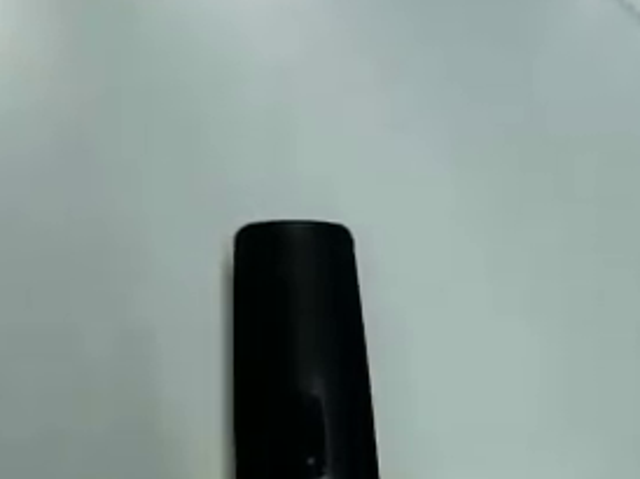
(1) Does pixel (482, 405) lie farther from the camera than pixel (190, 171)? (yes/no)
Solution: no
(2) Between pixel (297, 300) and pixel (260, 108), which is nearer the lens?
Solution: pixel (297, 300)
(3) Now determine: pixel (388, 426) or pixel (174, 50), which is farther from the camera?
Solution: pixel (174, 50)
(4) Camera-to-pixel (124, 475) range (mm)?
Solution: 125 mm
